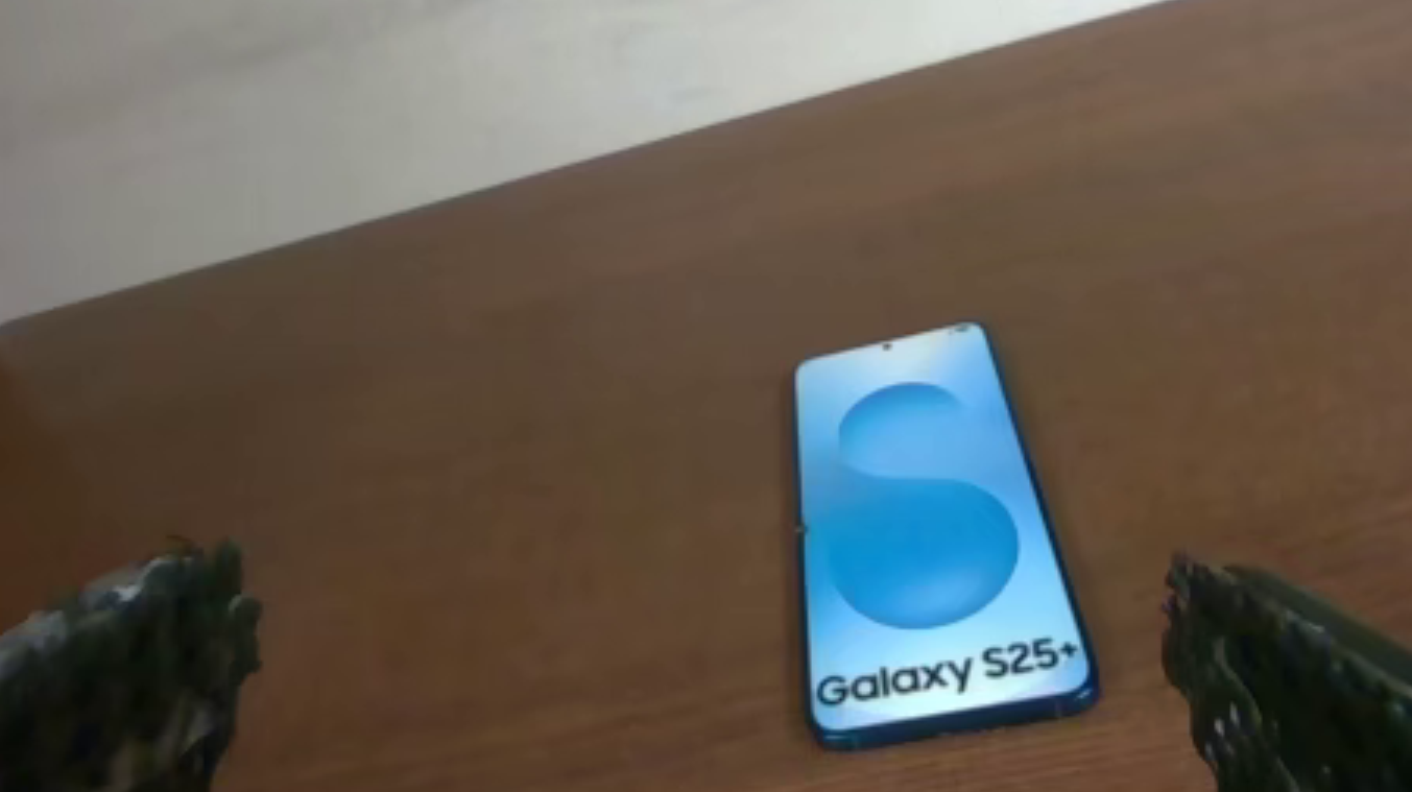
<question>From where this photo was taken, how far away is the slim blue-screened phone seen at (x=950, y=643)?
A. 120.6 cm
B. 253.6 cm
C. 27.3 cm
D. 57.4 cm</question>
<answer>C. 27.3 cm</answer>
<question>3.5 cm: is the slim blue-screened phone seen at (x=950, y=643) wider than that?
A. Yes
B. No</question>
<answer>A. Yes</answer>
